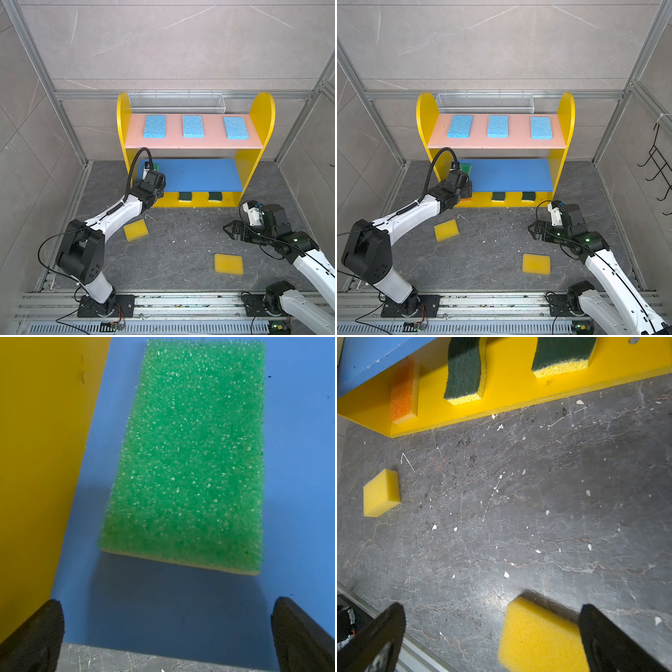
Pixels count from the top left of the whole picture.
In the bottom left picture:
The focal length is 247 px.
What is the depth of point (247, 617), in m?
0.104
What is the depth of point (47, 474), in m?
0.113
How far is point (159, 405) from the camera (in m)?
0.126
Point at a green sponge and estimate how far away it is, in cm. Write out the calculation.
Pixel: (186, 457)
Endpoints: (178, 564), (214, 339)
Span in pixels = √((214 − 178)² + (564 − 339)²) = 228 px
True span ≈ 11.3 cm
Depth = focal length × true span ÷ span in pixels = 247 × 11.3 ÷ 228 = 12.2 cm
